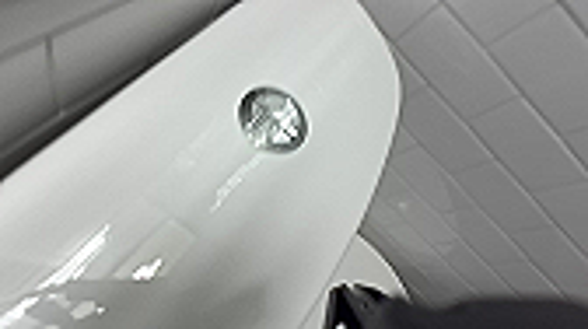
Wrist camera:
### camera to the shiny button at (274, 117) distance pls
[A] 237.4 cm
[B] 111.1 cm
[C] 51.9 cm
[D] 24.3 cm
[D]

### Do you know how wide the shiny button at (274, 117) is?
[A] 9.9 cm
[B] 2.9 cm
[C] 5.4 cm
[C]

